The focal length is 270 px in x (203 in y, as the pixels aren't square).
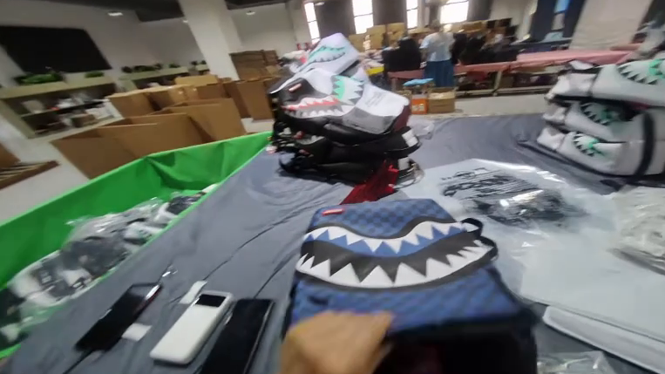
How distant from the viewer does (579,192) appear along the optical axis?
775mm

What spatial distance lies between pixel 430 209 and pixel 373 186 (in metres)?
0.354

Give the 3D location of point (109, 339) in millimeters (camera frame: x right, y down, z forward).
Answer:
(-425, 389, 556)

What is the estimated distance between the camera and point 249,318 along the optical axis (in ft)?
1.773

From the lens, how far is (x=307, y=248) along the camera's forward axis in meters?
0.527

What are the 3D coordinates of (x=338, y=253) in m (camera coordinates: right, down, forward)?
(0.011, 0.154, 0.477)

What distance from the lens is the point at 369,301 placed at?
369mm

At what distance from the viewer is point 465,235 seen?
0.527m

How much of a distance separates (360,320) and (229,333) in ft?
1.310

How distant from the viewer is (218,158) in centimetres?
235.5

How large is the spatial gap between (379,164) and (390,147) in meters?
0.084

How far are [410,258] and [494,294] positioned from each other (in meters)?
0.136

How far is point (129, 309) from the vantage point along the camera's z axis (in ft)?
2.043

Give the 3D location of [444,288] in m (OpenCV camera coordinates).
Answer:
(0.160, 0.192, 0.382)

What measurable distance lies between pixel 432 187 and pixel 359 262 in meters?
0.553

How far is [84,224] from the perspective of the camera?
1.648m

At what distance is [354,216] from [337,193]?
1.253 feet

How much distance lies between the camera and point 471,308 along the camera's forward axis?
0.329 metres
